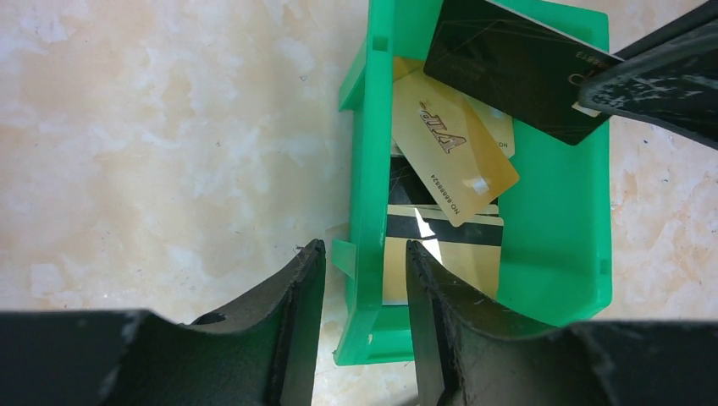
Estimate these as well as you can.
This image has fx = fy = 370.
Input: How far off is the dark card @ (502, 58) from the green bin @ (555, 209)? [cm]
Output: 8.4 cm
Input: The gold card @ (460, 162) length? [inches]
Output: 3.3 in
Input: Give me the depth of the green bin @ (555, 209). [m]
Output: 0.190 m
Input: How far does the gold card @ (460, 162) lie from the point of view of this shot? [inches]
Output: 7.9 in
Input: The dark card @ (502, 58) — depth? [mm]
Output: 155 mm
